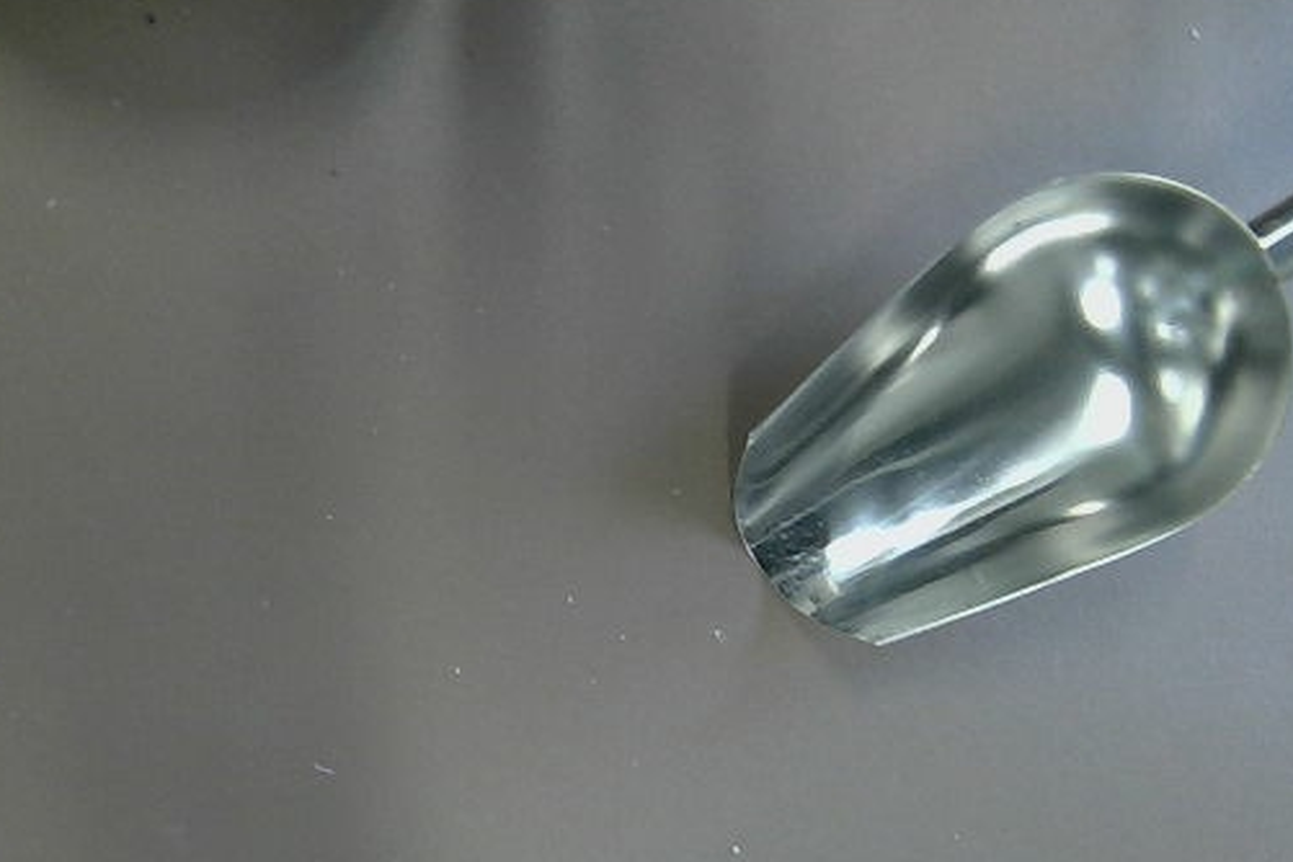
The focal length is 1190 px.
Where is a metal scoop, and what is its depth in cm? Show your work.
Location: (1074, 385)
Edges: (996, 215), (1196, 515)
Size in pixels = sqrt((1196 - 996)^2 + (515 - 215)^2) = 361 px
Actual size ≈ 9.8 cm
Depth = focal length * actual size / size in pixels = 1190 * 9.8 / 361 = 32.3 cm
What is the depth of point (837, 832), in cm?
34.8
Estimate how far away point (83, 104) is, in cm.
33.0
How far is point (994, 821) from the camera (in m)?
0.35
